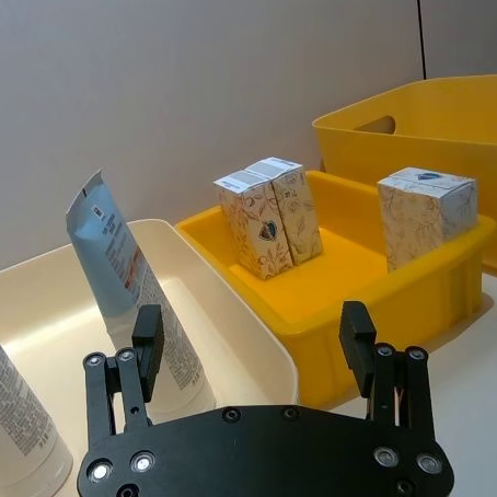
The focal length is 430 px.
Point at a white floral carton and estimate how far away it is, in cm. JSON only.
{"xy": [427, 206], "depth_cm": 29.0}
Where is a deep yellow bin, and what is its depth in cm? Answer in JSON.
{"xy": [415, 302], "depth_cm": 28.2}
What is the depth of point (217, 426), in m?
0.12
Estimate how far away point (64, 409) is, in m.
0.35
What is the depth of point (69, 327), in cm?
45.6
